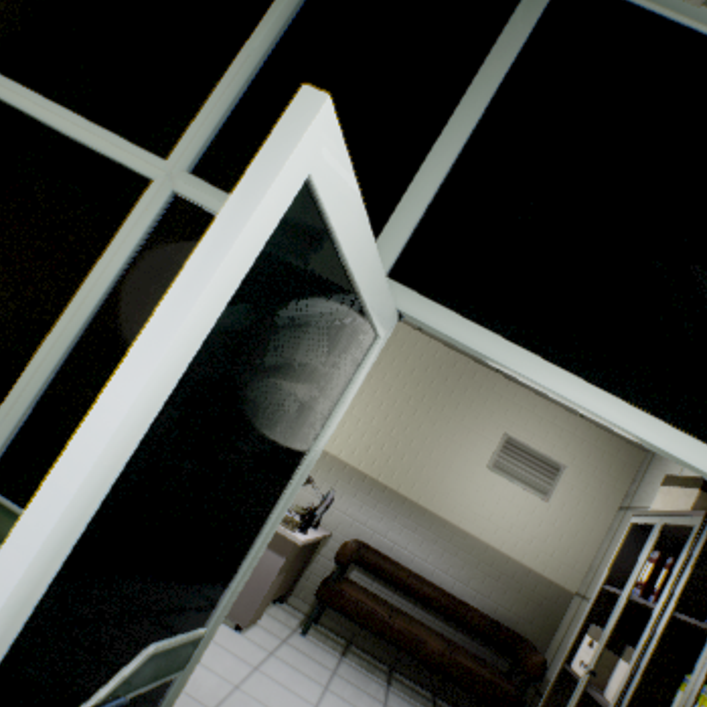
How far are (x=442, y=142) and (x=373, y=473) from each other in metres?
5.44

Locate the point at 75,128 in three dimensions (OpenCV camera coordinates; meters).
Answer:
(-0.87, -0.70, 2.12)

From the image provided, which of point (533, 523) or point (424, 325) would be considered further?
point (533, 523)

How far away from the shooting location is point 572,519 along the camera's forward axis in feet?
22.1

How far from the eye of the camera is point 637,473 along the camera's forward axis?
673 cm

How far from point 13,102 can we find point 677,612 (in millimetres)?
3318

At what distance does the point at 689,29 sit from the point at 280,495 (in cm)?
191

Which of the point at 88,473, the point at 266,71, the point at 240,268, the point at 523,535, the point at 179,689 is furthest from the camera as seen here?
the point at 523,535

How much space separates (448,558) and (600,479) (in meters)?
1.84

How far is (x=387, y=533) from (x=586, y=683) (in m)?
3.62

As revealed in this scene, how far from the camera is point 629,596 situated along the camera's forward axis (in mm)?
3470

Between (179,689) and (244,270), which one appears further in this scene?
(179,689)

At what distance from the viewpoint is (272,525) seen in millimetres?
1777

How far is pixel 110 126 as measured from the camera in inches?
84.5

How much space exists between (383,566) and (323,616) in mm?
845

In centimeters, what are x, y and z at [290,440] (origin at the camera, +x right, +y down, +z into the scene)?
(-15, 22, 164)

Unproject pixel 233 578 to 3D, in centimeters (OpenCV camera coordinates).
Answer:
(-32, 61, 174)

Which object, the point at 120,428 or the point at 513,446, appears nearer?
the point at 120,428

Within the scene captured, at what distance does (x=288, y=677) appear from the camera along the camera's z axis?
4.71 metres

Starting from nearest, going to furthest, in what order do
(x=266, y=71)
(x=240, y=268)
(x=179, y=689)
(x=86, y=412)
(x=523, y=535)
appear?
(x=240, y=268), (x=179, y=689), (x=86, y=412), (x=266, y=71), (x=523, y=535)

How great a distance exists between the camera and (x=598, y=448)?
22.6 ft

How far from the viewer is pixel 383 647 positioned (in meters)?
6.62

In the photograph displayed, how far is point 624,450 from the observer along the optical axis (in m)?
6.85
